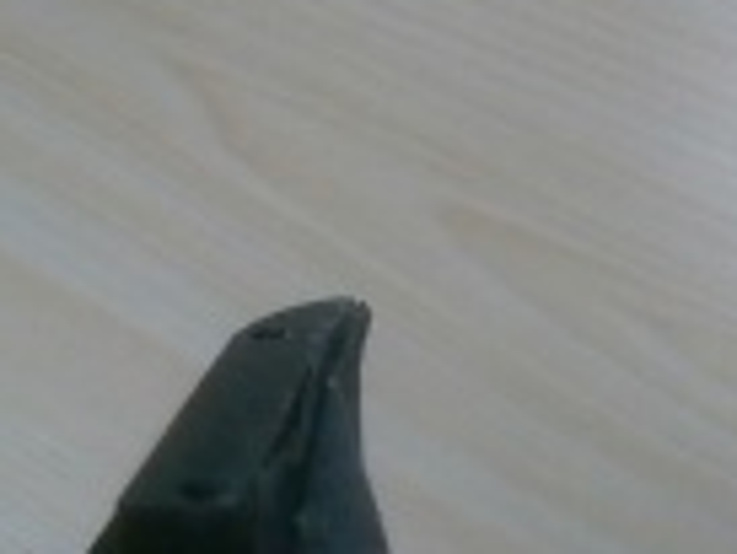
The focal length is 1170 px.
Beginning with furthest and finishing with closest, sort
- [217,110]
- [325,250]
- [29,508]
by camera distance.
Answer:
1. [217,110]
2. [325,250]
3. [29,508]

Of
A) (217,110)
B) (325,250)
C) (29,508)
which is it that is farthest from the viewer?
(217,110)

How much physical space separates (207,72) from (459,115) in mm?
65

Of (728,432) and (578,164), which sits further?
(578,164)

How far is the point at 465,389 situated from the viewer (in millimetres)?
236

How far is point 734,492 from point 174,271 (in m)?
0.13

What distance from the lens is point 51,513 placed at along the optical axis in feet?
0.72

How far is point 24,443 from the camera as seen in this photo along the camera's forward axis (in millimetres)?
230

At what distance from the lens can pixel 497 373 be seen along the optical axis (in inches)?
9.41

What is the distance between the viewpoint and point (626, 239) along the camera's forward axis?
0.26 metres

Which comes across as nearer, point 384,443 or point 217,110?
point 384,443

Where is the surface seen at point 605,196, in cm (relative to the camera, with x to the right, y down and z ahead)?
(5.6, -1.9, 27.3)

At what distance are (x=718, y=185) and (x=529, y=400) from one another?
0.269 feet

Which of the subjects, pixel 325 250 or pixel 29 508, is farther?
pixel 325 250

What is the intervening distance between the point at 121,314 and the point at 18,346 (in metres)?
0.02

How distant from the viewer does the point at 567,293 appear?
0.25 metres

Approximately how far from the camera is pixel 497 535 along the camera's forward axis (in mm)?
214

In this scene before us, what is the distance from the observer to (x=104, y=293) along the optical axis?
0.839 feet

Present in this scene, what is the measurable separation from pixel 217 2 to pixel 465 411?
149 mm

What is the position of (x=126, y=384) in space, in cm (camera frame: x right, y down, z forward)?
(-4.7, 2.1, 23.9)

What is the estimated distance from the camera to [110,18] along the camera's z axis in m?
0.32

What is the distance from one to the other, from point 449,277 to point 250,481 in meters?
0.18

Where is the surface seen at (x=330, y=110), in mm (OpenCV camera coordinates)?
(-8, -41, 295)
